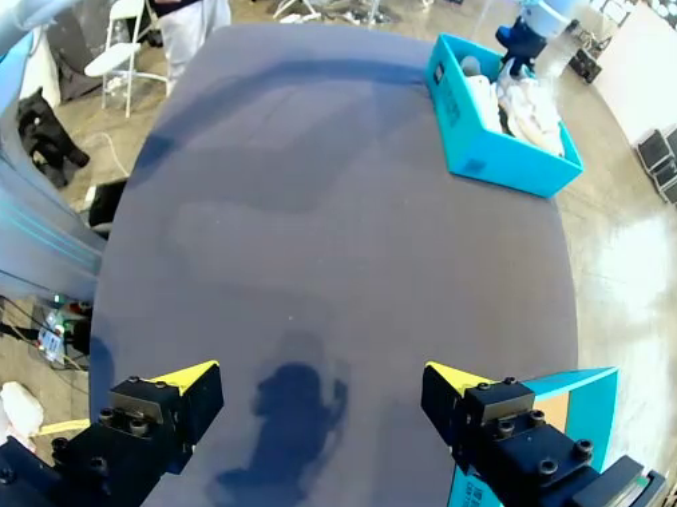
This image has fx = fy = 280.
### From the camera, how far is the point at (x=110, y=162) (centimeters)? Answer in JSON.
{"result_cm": 126.5}

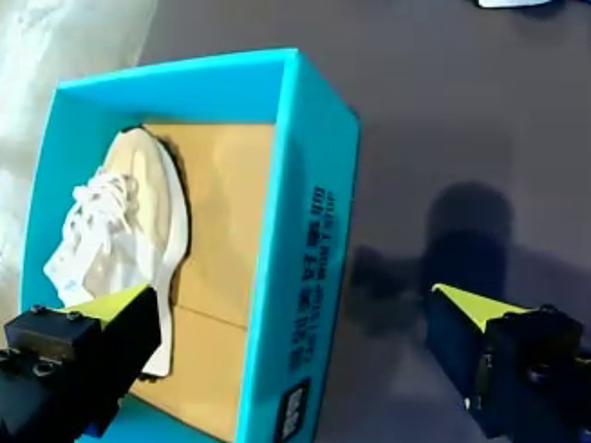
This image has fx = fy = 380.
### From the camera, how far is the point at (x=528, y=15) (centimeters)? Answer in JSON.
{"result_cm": 28.3}

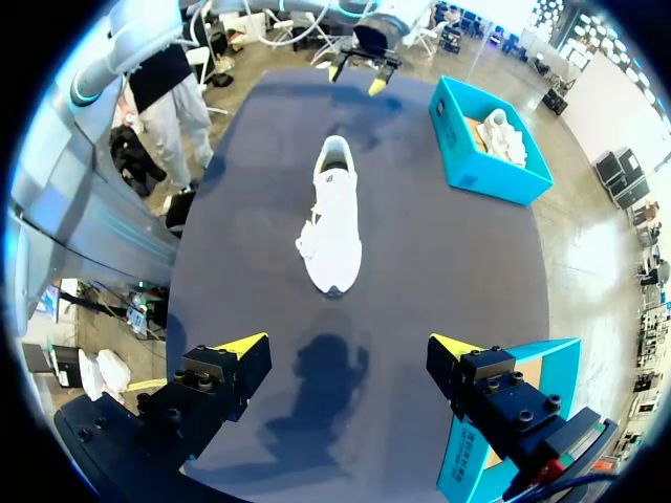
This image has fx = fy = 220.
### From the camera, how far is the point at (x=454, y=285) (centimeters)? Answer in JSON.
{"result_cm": 42.8}

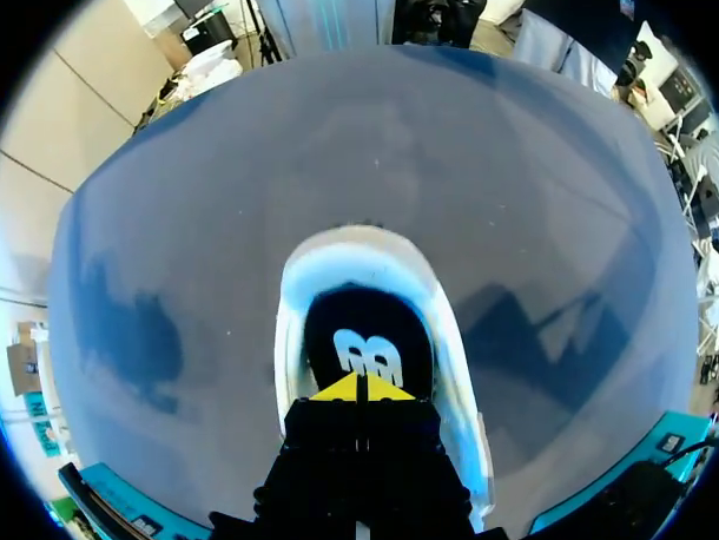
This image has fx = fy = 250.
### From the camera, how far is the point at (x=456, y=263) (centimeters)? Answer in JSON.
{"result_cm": 18.5}

